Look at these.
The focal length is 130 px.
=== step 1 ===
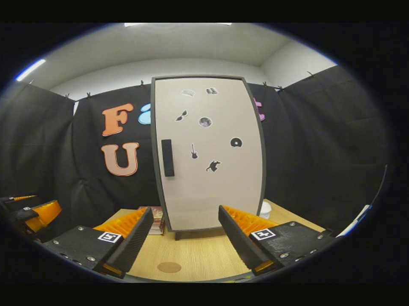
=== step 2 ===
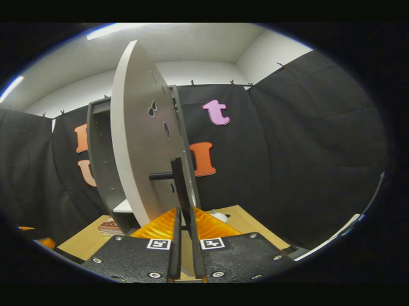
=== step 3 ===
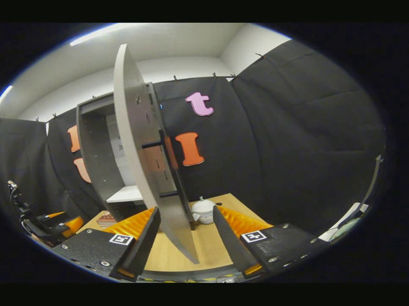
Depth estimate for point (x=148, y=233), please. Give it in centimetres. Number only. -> 8.1
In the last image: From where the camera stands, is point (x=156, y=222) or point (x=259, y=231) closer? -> point (x=259, y=231)
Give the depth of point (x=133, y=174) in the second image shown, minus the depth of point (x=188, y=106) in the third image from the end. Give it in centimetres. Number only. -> -32.2
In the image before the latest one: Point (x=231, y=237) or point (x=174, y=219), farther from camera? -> point (x=174, y=219)
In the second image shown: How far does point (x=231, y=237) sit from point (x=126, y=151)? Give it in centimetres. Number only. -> 11.5
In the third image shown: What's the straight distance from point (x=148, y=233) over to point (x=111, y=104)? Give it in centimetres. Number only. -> 72.2
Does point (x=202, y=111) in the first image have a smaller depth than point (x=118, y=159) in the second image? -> Nope
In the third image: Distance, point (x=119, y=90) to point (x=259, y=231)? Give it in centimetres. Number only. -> 23.3
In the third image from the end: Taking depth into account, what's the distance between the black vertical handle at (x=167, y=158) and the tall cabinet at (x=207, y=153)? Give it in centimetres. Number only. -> 13.1
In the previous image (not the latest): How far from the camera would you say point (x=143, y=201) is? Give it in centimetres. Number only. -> 10.3
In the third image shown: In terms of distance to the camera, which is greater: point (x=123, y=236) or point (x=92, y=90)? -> point (x=92, y=90)
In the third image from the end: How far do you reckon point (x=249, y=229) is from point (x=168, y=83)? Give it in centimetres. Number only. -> 52.3
